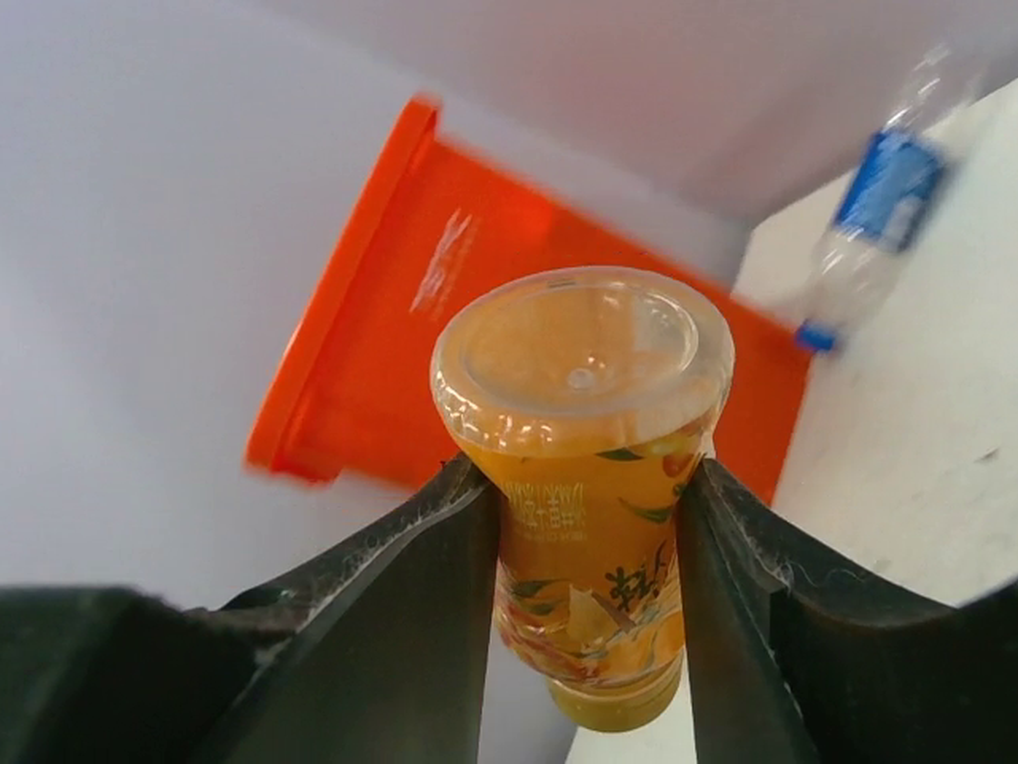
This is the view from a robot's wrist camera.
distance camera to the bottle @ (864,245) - 519 millimeters.
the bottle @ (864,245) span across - 61 millimeters.
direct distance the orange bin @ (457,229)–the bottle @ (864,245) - 303 millimeters.
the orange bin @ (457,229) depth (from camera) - 499 millimeters.
